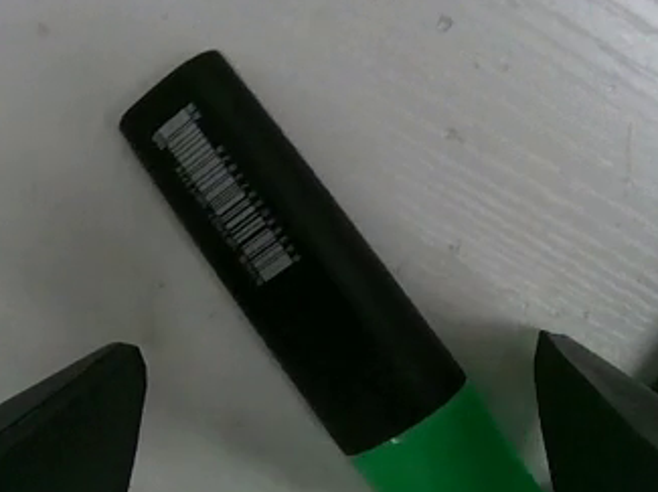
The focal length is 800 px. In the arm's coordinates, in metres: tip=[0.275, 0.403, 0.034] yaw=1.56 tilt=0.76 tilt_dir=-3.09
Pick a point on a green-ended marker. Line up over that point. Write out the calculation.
Green-ended marker: at (351, 339)
Where the gripper would land: (338, 356)
Error right in the image ≈ 0.004 m
Error up in the image ≈ 0.006 m
Image right, in the arm's axes = (cos(yaw), sin(yaw)) = (cos(1.56), sin(1.56)) = (0.011, 1.000)
Image up, in the arm's axes = (-sin(yaw), cos(yaw)) = (-1.000, 0.011)
Move = error right × image right + error up × image up = 0.004 × (0.011, 1.000) + 0.006 × (-1.000, 0.011) = (-0.006, 0.004) m
New position = tip + move = (0.275, 0.403) + (-0.006, 0.004) = (0.269, 0.407) m
Distance to move = √((-0.006)² + 0.004²) = 0.007 m
Already lined up (within 0.02 m)? 0.007 < 0.02, so yes
